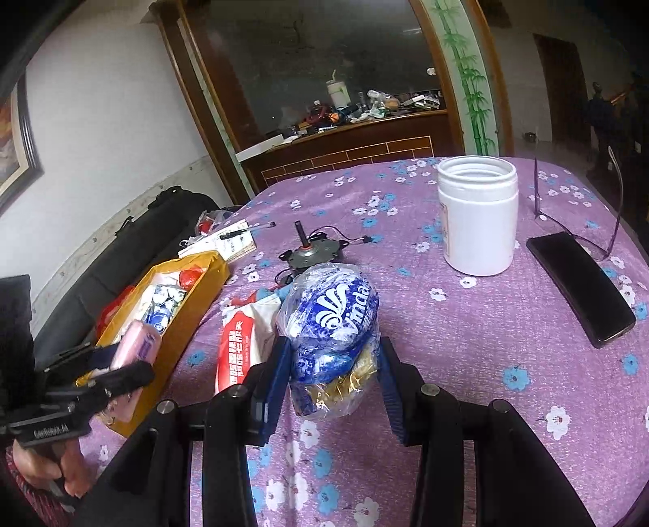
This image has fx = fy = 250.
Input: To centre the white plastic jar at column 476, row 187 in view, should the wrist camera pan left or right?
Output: Right
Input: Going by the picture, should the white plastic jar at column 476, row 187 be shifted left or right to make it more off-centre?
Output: Right
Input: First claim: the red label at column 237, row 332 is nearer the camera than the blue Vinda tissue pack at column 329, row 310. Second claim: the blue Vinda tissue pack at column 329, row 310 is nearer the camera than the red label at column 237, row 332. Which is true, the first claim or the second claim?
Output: The second claim
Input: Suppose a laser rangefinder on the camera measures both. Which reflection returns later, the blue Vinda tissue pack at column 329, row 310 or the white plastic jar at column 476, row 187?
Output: The white plastic jar
